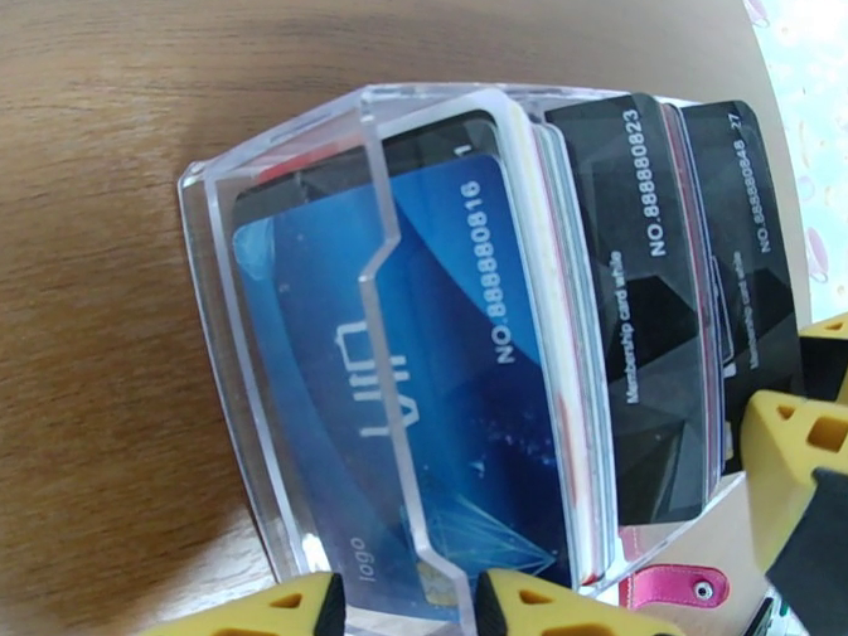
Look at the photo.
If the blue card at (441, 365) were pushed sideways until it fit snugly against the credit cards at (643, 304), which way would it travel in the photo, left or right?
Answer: Right.
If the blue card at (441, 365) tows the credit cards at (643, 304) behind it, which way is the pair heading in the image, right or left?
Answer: Left.
